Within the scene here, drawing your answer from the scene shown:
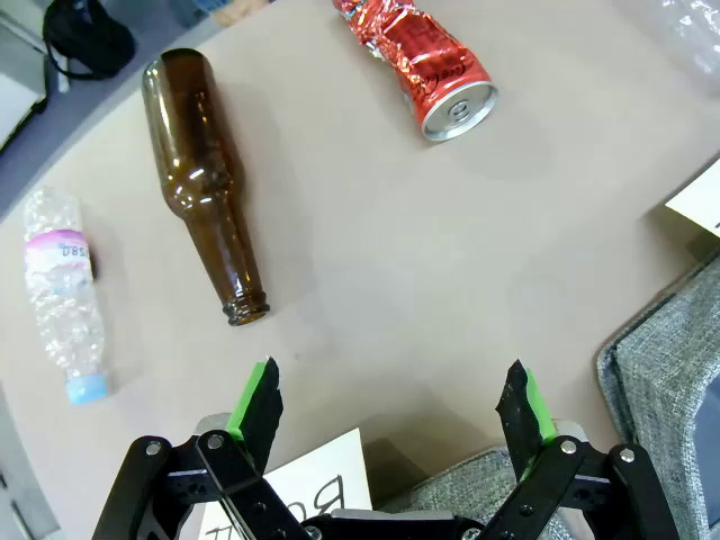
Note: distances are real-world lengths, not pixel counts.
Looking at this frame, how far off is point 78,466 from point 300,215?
0.968 ft

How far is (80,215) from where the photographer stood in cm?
28.7

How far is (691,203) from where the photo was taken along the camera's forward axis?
0.178 metres

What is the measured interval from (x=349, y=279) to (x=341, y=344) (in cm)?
4.0

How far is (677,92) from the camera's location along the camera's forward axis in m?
0.223

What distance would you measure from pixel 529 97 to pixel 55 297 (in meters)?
0.365

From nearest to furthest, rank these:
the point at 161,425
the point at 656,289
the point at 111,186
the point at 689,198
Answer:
the point at 689,198 < the point at 656,289 < the point at 161,425 < the point at 111,186

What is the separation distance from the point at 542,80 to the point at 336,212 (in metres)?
0.171

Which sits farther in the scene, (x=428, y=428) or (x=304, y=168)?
(x=304, y=168)

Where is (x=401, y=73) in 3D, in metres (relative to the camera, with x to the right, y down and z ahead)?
(0.024, -0.120, 0.221)

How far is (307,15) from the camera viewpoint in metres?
0.276

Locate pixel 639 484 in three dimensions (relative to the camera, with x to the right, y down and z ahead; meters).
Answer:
(0.069, 0.052, 0.075)

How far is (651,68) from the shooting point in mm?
228

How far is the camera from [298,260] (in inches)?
10.05

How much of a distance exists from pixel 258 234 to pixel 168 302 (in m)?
0.083

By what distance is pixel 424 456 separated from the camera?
0.231m

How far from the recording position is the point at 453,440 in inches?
9.01

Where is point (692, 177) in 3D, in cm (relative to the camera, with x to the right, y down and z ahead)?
(23.8, -7.1, 21.6)

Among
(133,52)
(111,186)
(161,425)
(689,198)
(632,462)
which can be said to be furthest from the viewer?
(133,52)

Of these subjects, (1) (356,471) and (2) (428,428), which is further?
(2) (428,428)

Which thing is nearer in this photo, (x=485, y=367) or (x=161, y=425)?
(x=485, y=367)

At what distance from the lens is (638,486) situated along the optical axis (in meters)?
0.074
